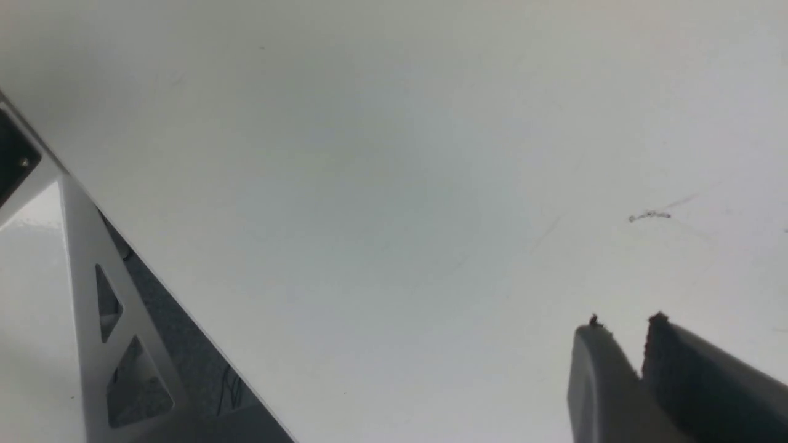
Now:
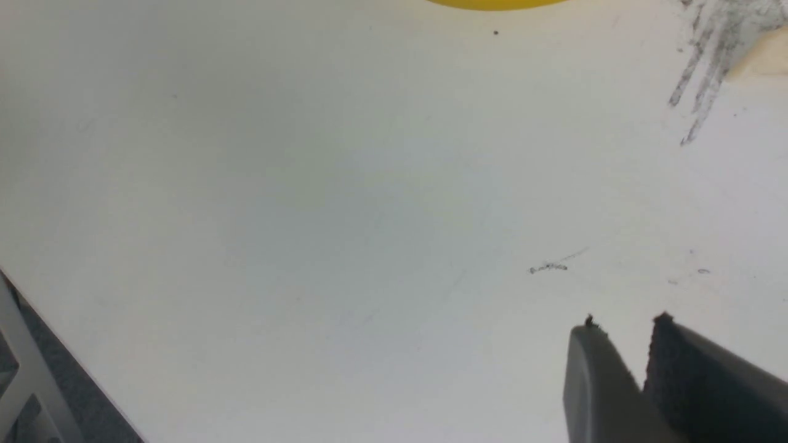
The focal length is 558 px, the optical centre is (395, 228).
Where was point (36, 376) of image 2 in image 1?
[137, 319]
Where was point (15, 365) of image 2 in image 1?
[119, 308]
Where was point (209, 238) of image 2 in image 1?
[294, 188]
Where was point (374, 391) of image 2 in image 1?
[462, 340]
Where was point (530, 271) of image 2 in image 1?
[630, 219]
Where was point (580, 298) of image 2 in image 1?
[685, 247]
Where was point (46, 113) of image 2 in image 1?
[135, 68]
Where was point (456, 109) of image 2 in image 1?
[548, 48]
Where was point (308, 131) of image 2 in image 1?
[391, 78]
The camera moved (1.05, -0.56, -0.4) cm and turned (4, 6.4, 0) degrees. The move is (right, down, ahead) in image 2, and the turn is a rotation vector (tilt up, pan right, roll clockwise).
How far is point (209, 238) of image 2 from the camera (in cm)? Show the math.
Match in image 1: (294, 188)
Lens distortion: small
Corrected for the turn = (294, 188) rotated by (-4, -6.4, 0) degrees = (228, 227)
Disparity in x = 228 - 209 = 19 px
Pixels from centre = 228 - 395 = -167 px
Depth = (focal length * move right - pixels from centre * move ahead) / disparity = (558 * 1.05 - (-167) * (-0.4)) / 19 = (585.9 - 66.8) / 19 = 519.1 / 19 = 27.3 cm
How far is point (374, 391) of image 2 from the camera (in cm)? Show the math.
Match in image 1: (462, 340)
Lens distortion: small
Corrected for the turn = (462, 340) rotated by (-4, -6.4, 0) degrees = (400, 380)
Disparity in x = 400 - 374 = 26 px
Pixels from centre = 400 - 395 = 5 px
Depth = (focal length * move right - pixels from centre * move ahead) / disparity = (558 * 1.05 - 5 * (-0.4)) / 26 = (585.9 - (-2)) / 26 = 587.9 / 26 = 22.6 cm
